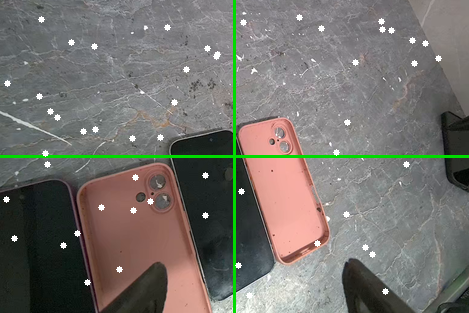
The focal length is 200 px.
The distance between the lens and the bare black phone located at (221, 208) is 20 cm.
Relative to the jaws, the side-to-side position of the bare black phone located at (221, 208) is 3 cm left.
